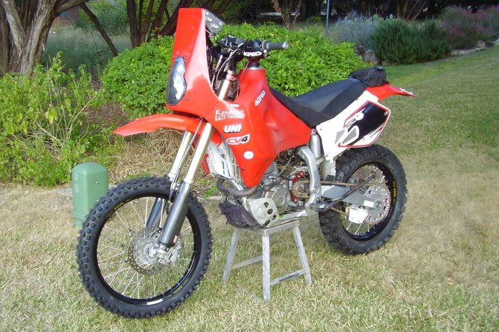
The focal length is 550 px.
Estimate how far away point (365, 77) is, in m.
3.87
